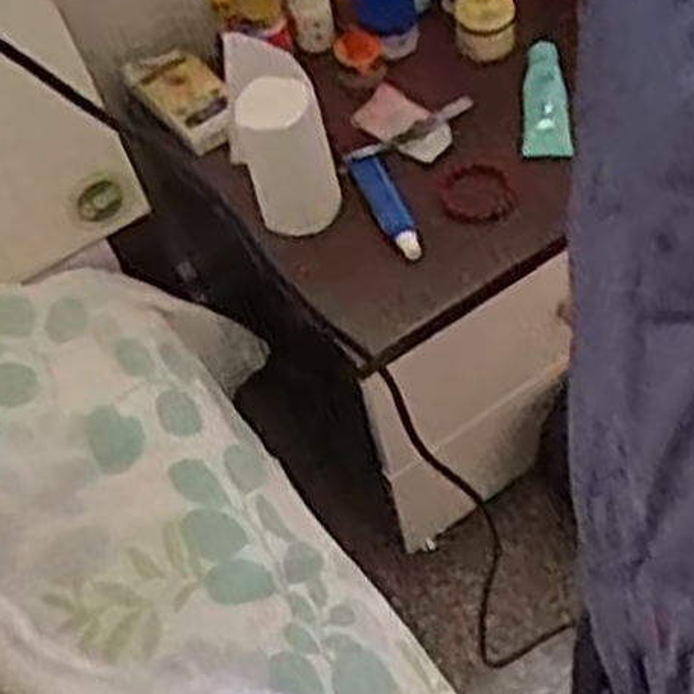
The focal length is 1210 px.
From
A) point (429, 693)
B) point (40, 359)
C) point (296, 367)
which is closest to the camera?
point (429, 693)

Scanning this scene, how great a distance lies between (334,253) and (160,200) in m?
0.165

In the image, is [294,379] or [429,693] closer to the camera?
[429,693]

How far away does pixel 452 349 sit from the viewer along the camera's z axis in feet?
3.552

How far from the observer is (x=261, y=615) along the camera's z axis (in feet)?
2.669

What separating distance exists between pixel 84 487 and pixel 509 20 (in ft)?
2.042

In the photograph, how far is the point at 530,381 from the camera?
1225mm

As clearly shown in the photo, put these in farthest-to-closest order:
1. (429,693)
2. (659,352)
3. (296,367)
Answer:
(296,367)
(429,693)
(659,352)

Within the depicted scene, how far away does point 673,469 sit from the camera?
0.223m

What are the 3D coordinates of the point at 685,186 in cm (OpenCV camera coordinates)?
(5.8, -2.8, 20.4)

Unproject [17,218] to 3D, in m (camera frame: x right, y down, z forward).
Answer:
(-0.281, -0.109, 1.098)

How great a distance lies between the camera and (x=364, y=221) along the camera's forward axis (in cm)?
109.7

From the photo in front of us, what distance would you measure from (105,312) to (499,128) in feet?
1.331

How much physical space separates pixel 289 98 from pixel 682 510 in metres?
0.835

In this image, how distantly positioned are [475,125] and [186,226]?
28.5cm

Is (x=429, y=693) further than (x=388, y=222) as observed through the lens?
No

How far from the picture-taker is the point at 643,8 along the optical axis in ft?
0.696

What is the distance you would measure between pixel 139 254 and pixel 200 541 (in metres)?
0.367

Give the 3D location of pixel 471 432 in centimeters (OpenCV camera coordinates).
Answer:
(12.6, 8.7, 122.4)

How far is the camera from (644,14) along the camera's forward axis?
0.696ft

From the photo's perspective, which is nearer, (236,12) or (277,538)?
(277,538)

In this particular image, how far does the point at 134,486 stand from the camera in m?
0.873

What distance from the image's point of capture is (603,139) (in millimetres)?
233
